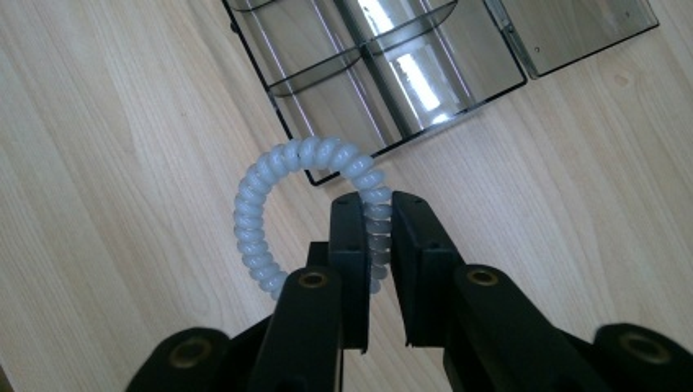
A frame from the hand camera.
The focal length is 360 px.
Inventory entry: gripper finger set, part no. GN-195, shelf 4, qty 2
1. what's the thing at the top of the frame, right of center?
A clear smoky plastic compartment box
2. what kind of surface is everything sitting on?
It's all on a light wood-look surface.
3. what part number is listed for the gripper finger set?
The gripper finger set is listed as part no. GN-195.
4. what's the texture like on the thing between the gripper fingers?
It's ridged and coiled, like a spiral phone cord.
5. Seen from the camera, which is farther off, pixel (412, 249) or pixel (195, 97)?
pixel (195, 97)
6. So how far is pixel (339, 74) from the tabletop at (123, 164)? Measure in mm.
143mm
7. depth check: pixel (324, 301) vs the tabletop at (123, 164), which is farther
the tabletop at (123, 164)
